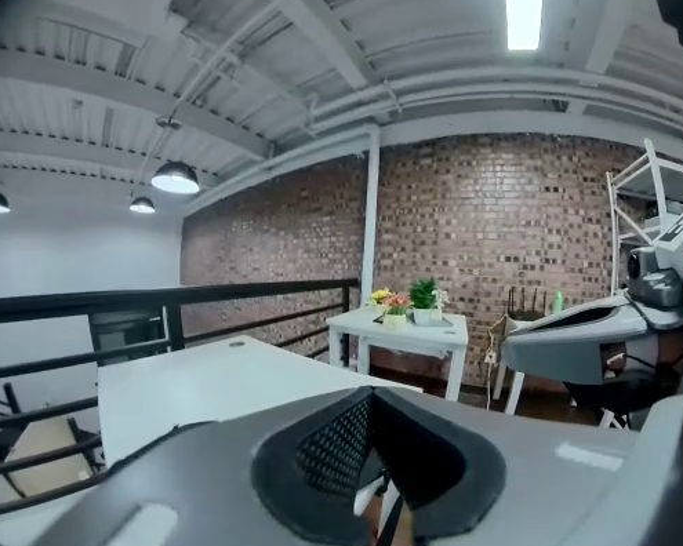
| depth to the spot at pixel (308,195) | 255 cm |
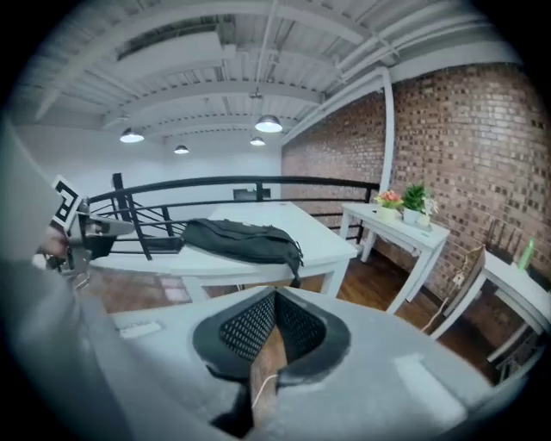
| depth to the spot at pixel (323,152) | 276 cm |
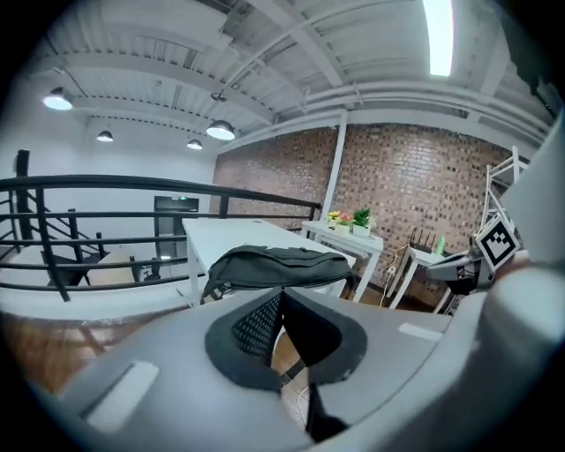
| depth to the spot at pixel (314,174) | 225 cm |
